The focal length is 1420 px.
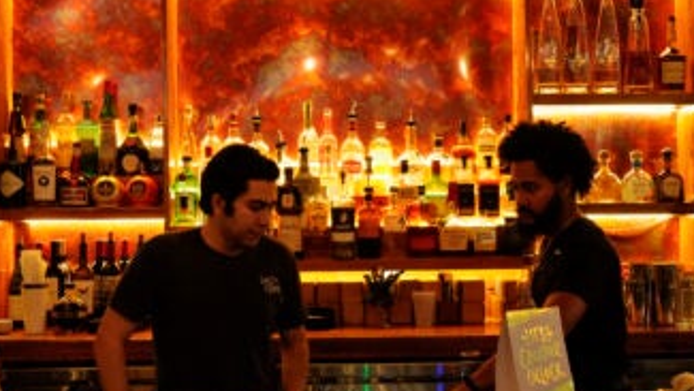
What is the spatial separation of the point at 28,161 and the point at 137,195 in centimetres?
47

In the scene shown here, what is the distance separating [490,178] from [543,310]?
8.69 feet

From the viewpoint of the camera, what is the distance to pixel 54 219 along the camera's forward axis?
538 cm

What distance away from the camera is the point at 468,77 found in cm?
585

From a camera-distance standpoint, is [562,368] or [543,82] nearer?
[562,368]

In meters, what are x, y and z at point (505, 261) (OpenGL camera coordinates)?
(0.60, -0.25, -5.37)

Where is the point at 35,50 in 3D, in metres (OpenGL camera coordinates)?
(-1.28, 0.60, -5.81)

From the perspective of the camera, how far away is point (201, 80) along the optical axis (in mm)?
5825

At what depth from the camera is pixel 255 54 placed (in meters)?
5.84

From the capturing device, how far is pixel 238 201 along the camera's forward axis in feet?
12.0

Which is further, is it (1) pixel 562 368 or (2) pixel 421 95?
(2) pixel 421 95

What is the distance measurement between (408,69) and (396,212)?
69 centimetres

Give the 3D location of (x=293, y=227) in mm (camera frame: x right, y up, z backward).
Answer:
(-200, -120, -5315)

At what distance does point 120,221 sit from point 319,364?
3.81 ft

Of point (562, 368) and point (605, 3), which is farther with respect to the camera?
point (605, 3)

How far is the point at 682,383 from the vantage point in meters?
3.14

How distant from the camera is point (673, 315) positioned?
5.21 metres

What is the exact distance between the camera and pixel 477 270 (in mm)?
5611

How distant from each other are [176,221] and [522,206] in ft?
7.06

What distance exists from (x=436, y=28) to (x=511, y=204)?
808mm

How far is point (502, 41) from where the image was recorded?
5.86 meters
